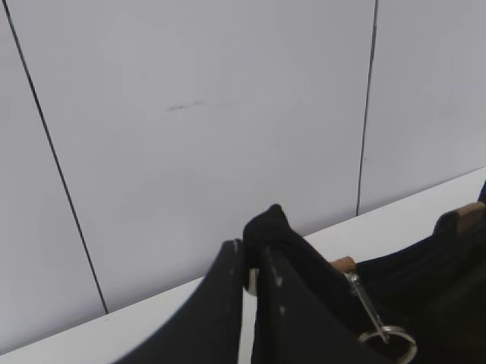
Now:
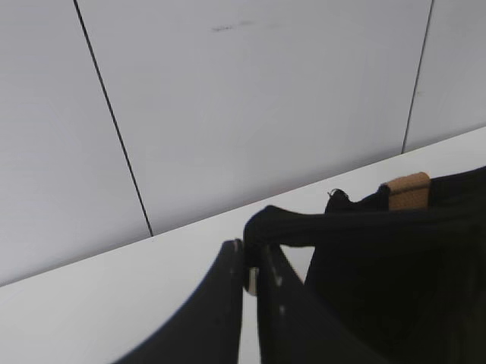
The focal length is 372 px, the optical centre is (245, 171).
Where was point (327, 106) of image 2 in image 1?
[281, 174]
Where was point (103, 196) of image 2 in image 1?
[54, 273]
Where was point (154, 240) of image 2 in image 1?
[108, 318]
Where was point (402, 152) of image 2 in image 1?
[357, 214]
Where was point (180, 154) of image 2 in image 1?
[136, 226]
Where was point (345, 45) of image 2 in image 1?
[293, 119]
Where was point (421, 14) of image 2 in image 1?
[360, 91]
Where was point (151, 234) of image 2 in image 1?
[106, 312]
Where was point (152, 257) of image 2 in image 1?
[104, 338]
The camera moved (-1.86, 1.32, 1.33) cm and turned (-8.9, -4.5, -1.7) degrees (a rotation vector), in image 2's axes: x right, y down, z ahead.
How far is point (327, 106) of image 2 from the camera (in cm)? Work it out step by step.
Same point in image 1: (281, 174)
Lens distortion: small
With the camera's turn undone = (281, 174) rotated by (8.9, 4.5, 1.7) degrees = (312, 117)
Shift in x = 312 - 327 = -15 px
Pixels from centre = 312 - 245 = 67 px
Depth = (focal length * move right - pixels from centre * move ahead) / shift = (372 * (-1.86) - 67 * 1.33) / (-15) = (-691.92 - 89.11) / (-15) = -781.03 / (-15) = 52.1 cm
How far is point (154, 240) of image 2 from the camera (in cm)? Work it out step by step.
Same point in image 1: (108, 318)
Lens distortion: small
With the camera's turn undone = (108, 318) rotated by (8.9, 4.5, 1.7) degrees = (143, 248)
Shift in x = 143 - 154 = -11 px
Pixels from centre = 143 - 245 = -102 px
Depth = (focal length * move right - pixels from centre * move ahead) / shift = (372 * (-1.86) - (-102) * 1.33) / (-11) = (-691.92 - (-135.66)) / (-11) = -556.26 / (-11) = 50.6 cm
